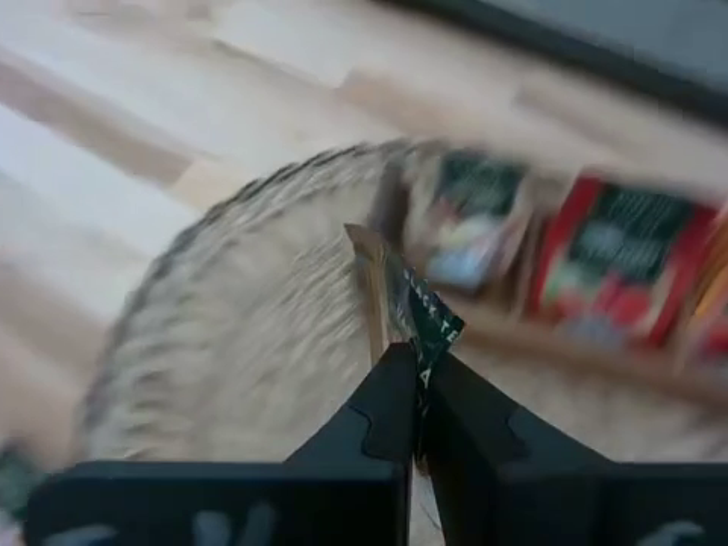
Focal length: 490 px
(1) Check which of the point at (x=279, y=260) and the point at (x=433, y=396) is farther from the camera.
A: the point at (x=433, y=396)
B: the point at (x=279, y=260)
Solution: B
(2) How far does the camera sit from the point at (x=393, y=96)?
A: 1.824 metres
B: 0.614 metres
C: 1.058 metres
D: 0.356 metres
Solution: D
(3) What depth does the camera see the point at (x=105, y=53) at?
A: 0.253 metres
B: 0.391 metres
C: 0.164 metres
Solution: B
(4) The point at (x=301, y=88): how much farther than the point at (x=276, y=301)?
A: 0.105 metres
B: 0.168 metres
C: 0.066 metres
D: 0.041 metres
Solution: C
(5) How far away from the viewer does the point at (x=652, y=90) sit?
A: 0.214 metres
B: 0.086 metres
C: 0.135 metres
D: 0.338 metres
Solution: D
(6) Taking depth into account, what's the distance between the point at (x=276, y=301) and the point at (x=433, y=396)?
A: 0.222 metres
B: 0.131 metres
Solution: A
